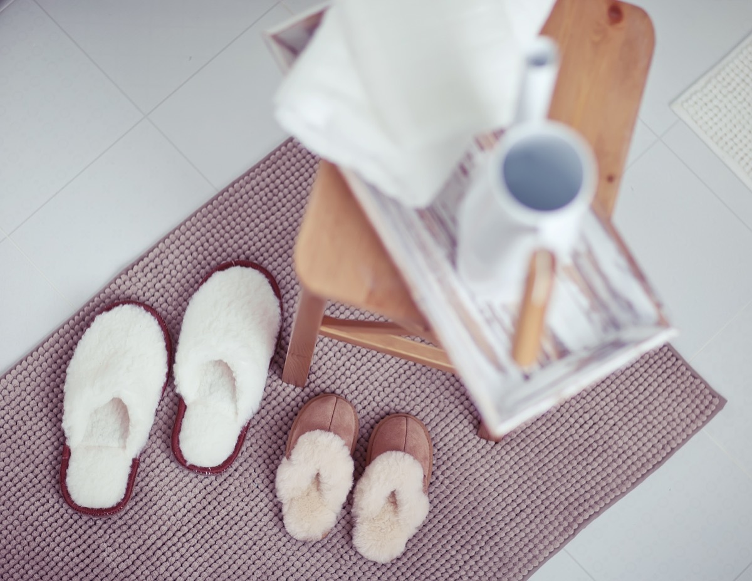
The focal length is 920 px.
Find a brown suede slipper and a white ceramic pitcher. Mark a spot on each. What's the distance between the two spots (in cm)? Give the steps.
Brown suede slipper: pixel (316, 465), depth ≈ 108.9 cm
White ceramic pitcher: pixel (525, 190), depth ≈ 69.6 cm
Difference across the image ≈ 33.7 cm
Depth difference = 108.9 − 69.6 = 39.3 cm
Straight-line distance = √(difference across the image² + depth difference²) = √(33.7² + 39.3²) = 51.8 cm
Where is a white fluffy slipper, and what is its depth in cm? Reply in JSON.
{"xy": [223, 363], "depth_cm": 109.7}
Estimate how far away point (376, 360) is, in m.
1.157
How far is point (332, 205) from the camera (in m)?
0.776
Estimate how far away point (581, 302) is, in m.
0.757
